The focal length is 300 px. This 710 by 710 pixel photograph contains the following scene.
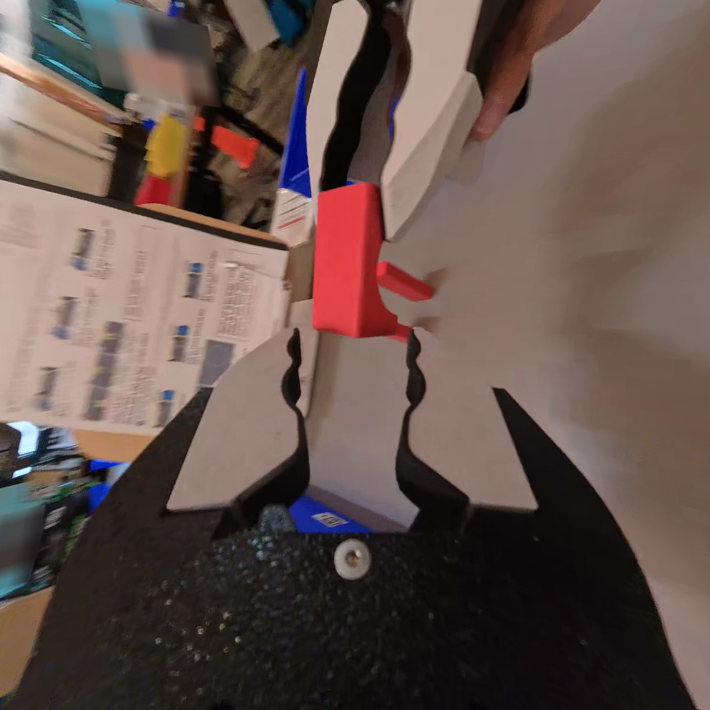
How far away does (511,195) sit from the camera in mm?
317

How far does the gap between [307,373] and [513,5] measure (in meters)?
0.473

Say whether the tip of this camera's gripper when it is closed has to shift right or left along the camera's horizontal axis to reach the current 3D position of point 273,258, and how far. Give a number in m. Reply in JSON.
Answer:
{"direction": "left", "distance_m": 0.117}

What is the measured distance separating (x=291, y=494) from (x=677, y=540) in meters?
0.280

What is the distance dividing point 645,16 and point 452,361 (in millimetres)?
394

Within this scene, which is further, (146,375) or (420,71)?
(146,375)

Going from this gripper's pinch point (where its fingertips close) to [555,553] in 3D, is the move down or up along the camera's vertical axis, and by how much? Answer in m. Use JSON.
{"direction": "down", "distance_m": 0.046}

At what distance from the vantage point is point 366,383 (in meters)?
0.427

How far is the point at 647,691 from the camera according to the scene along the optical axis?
0.039 meters

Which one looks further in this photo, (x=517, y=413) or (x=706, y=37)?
(x=706, y=37)

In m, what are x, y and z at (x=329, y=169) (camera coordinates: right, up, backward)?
(-0.012, 0.083, -0.134)

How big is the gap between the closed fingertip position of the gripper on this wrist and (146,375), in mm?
370

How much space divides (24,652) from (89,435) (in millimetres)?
1666

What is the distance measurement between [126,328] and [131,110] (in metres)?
2.281

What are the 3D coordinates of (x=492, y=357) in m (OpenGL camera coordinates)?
(0.141, -0.002, -0.306)

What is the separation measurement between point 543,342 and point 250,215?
2.651m

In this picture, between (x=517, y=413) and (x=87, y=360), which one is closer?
(x=517, y=413)

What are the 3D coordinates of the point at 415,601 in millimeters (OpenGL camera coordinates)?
(9, -37, -44)

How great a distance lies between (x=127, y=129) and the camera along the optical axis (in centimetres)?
266.4

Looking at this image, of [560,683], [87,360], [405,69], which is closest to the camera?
[560,683]

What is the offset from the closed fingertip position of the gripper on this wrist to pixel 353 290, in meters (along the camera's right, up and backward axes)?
(0.000, 0.016, 0.020)

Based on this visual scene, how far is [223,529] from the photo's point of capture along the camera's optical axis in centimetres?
5.9

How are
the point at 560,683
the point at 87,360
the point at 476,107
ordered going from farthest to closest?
the point at 87,360 > the point at 476,107 > the point at 560,683

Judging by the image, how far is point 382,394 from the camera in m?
0.404

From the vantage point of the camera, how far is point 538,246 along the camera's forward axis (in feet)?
0.951

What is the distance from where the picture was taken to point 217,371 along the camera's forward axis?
0.413 metres

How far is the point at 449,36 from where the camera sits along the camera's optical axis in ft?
0.320
